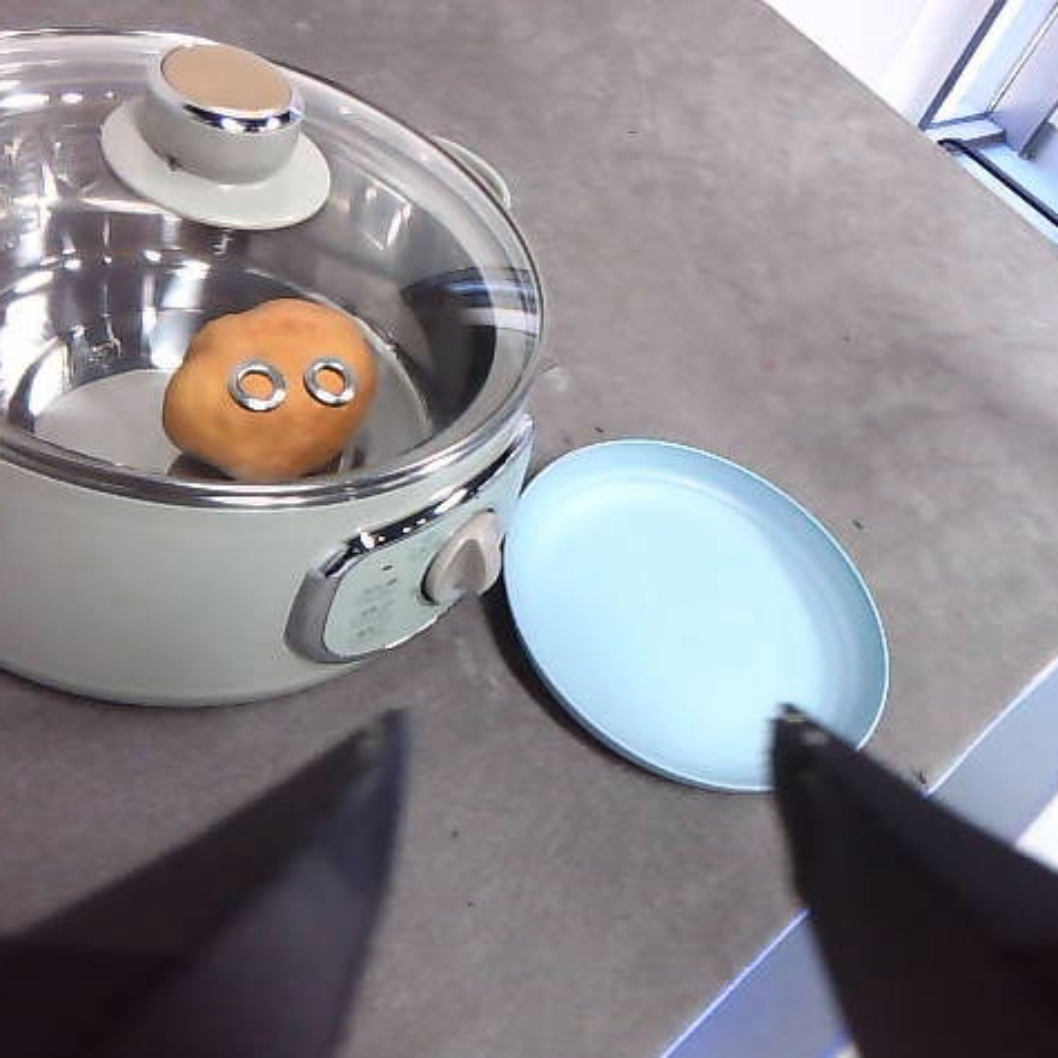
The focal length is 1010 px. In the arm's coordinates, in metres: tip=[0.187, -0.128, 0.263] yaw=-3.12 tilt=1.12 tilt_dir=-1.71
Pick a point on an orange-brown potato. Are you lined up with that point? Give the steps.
Orange-brown potato: at (270, 395)
Spot straight below the gripper: below the image
Offset right in the image ≈ -0.071 m
Offset up in the image ≈ 0.209 m
Image right, in the arm's axes = (cos(yaw), sin(yaw)) = (cos(-3.12), sin(-3.12)) = (-1.000, -0.022)
Image up, in the arm's axes = (-sin(yaw), cos(yaw)) = (0.022, -1.000)
Move = offset right · image right + offset up · image up = -0.071 · (-1.000, -0.022) + 0.209 · (0.022, -1.000) = (0.076, -0.207) m
Target = tip + move = (0.187, -0.128) + (0.076, -0.207) = (0.263, -0.335) m
Distance to move = √(0.076² + (-0.207)²) = 0.221 m
Lined up (within 0.02 m)? 0.221 ≥ 0.02, so no
